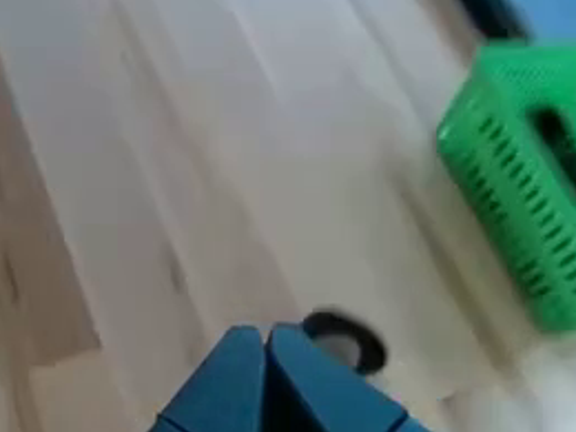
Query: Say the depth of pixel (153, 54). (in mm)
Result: 345
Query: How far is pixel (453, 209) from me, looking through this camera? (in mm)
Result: 392
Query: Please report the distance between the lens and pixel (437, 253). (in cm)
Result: 36.9
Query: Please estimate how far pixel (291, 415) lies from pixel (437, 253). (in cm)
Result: 29.7
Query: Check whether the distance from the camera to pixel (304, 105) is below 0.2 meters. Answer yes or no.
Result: no
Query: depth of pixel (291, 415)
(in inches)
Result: 3.2
